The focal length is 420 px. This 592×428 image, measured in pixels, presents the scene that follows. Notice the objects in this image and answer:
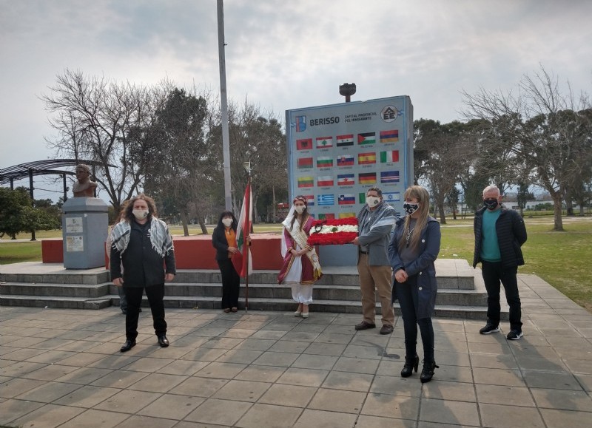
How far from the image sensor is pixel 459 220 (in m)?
50.0

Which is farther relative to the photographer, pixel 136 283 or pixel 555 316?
pixel 555 316

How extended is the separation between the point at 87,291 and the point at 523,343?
7.34 m

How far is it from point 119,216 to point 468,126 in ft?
137

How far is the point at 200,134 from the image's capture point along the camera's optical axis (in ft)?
89.0

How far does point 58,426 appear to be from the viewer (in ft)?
10.9

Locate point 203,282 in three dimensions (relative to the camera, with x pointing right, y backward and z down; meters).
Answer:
(-1.79, -8.08, 1.33)

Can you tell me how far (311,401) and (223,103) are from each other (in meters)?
11.3

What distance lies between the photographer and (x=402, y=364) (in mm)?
4406

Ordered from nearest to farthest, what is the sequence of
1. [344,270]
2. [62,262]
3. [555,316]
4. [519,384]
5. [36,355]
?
[519,384]
[36,355]
[555,316]
[344,270]
[62,262]

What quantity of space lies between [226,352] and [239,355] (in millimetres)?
210

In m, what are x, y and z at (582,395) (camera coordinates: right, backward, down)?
(2.42, -3.53, 1.53)

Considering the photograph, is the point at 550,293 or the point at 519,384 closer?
the point at 519,384

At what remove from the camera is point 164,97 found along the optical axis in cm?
2383

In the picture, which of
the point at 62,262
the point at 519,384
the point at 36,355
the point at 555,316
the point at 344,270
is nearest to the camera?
the point at 519,384

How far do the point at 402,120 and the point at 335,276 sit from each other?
330 cm

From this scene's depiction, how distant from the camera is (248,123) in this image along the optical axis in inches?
1235

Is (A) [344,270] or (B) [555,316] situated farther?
(A) [344,270]

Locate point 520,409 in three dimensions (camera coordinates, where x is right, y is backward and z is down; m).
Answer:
(1.78, -3.32, 1.55)

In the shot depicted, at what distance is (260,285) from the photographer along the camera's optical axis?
7500mm

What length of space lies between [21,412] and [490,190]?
210 inches

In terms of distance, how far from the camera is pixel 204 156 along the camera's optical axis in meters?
27.9

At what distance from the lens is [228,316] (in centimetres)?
684
